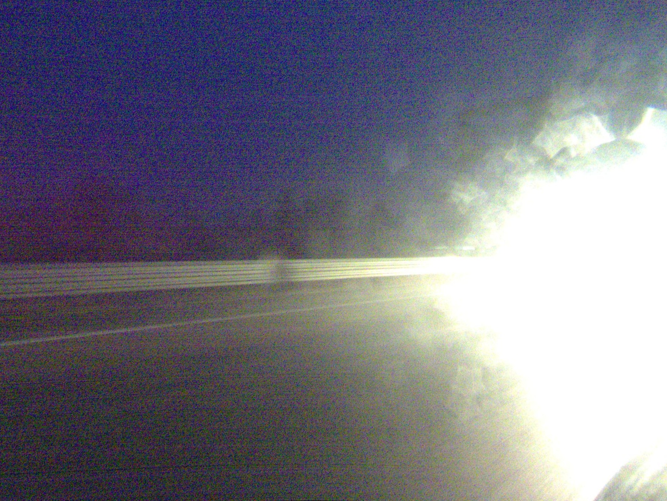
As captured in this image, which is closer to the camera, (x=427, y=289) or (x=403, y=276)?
(x=427, y=289)

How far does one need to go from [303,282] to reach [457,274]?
9.26m

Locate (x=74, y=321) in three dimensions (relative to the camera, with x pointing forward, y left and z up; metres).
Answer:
(9.62, 6.18, -1.63)

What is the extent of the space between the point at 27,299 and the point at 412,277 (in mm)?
14716

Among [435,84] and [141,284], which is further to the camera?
[141,284]

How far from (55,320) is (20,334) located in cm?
70

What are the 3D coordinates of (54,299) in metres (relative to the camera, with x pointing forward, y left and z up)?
(9.44, 6.56, -1.11)

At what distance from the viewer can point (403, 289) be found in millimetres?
14937

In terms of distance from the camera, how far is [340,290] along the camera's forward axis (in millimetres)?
14840

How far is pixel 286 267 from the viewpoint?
544 inches

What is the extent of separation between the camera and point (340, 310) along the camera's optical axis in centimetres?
986

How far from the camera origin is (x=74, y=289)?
381 inches

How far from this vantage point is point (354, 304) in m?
10.9

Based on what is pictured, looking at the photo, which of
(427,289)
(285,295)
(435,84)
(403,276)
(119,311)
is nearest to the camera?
(435,84)

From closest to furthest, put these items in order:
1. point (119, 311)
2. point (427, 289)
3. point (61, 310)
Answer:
point (61, 310) < point (119, 311) < point (427, 289)

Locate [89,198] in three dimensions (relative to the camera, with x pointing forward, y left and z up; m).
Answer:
(69.01, 41.76, 8.50)

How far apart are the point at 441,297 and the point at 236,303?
6217mm

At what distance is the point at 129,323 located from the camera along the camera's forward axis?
10.3m

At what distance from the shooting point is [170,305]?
35.3ft

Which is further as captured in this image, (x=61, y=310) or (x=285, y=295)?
(x=285, y=295)

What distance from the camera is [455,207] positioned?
2504 centimetres

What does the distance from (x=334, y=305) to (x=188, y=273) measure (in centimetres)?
430

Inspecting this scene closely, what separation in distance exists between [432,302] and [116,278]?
829 cm
